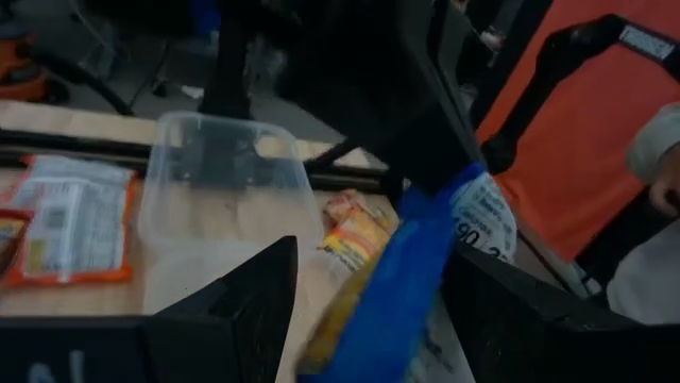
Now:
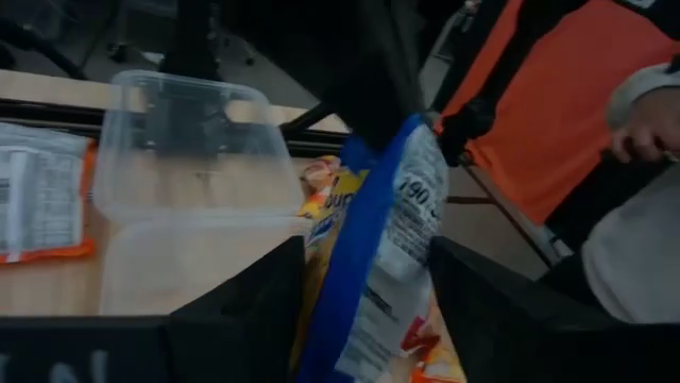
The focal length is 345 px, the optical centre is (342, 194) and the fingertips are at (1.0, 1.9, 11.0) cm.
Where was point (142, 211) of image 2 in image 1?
[177, 240]
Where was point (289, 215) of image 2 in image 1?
[310, 247]
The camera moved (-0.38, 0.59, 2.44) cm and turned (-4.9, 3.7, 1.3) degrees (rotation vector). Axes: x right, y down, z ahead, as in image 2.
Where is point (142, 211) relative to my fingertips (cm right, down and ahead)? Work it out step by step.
Same point in image 1: (177, 240)
Lens distortion: small
Without the rotation = (177, 240) rotated by (4.9, -3.7, -1.3) degrees = (151, 215)
Parallax in x = 151 − 142 = 9 px, too small to triangulate
Estimated depth ≈ 29.2 cm
Right of the camera = (x − centre x) × depth / focal length = (142 − 342) × 29.2 / 345 = -16.9 cm
Down from the camera = (y − centre y) × depth / focal length = (211 − 194) × 29.2 / 345 = 1.4 cm
From the fingertips = (right, down, depth) − fingertips = (-16.9, 1.4, 29.2) − (1.0, 1.9, 11.0) = (-17.9, -0.5, 18.2) cm
Would closing now pinch that exact spot? no
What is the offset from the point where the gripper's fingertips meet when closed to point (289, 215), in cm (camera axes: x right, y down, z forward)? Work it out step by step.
Same point in image 1: (310, 247)
Lens distortion: small
Without the rotation = (310, 247) rotated by (4.9, -3.7, -1.3) degrees = (289, 218)
Parallax in y = 218 − 215 = 3 px, too small to triangulate
Estimated depth ≈ 34.9 cm
Right of the camera = (x − centre x) × depth / focal length = (289 − 342) × 34.9 / 345 = -5.4 cm
Down from the camera = (y − centre y) × depth / focal length = (215 − 194) × 34.9 / 345 = 2.1 cm
From the fingertips = (right, down, depth) − fingertips = (-5.4, 2.1, 34.9) − (1.0, 1.9, 11.0) = (-6.4, 0.2, 23.9) cm
Would closing now pinch that exact spot? no
